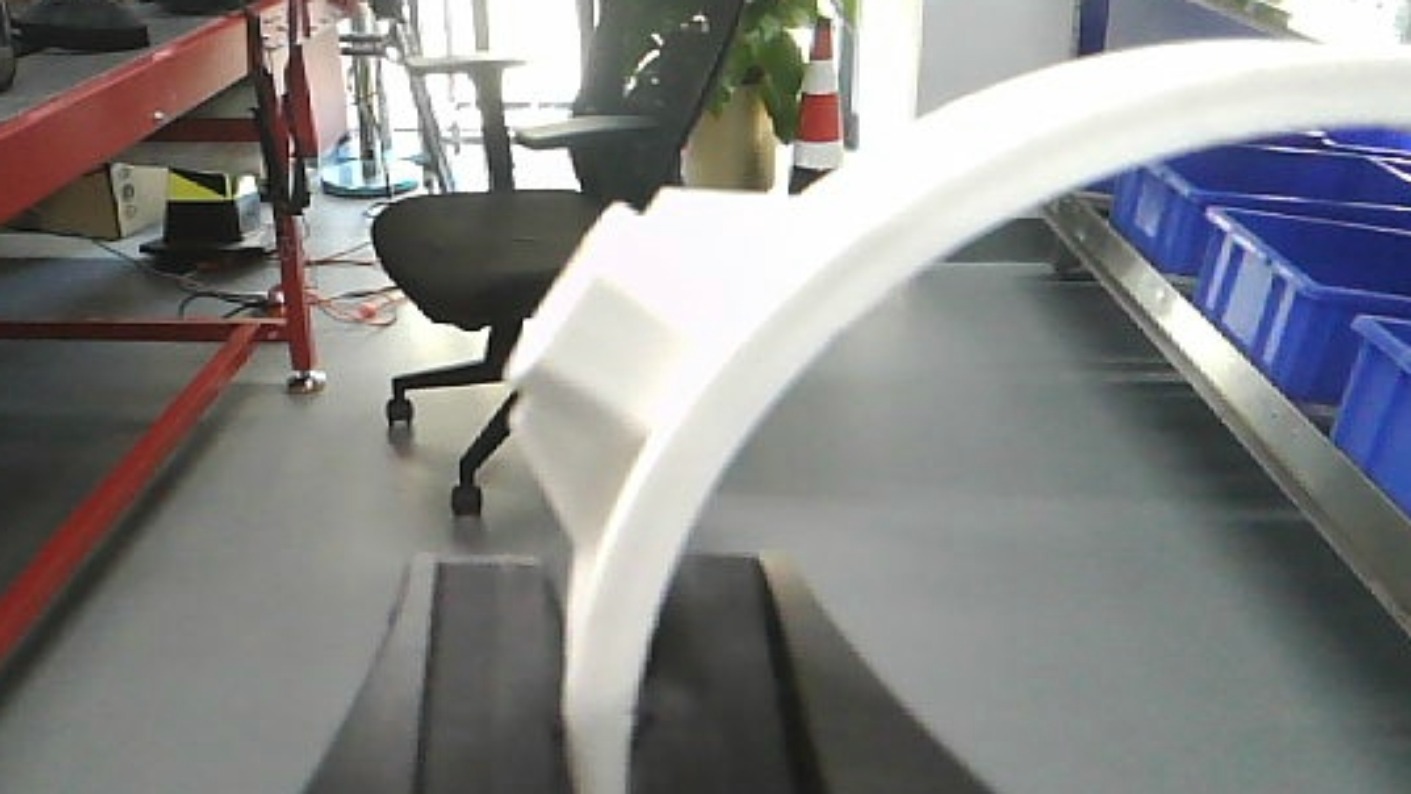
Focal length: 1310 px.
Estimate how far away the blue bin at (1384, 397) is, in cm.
147.7
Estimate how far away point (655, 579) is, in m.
0.09
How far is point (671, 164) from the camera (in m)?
2.10
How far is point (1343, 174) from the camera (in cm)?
231.4
